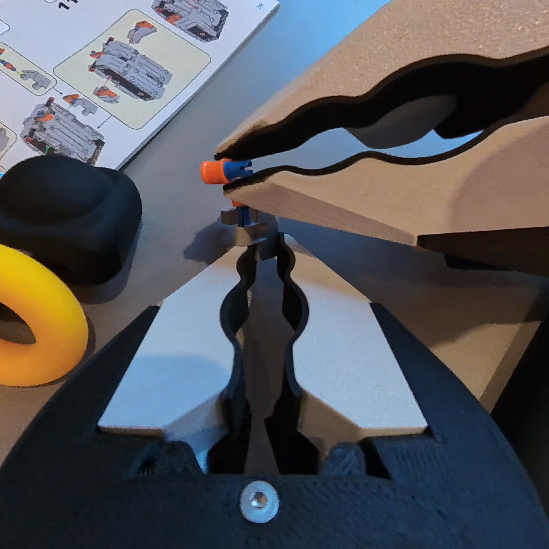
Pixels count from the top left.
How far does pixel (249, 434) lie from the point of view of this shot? approx. 149 mm
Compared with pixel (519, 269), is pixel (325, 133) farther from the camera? yep
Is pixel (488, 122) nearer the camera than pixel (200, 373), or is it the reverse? pixel (200, 373)
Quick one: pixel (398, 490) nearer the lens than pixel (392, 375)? yep
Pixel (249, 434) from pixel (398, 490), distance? approx. 108 mm
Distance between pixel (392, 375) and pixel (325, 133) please approx. 150 mm
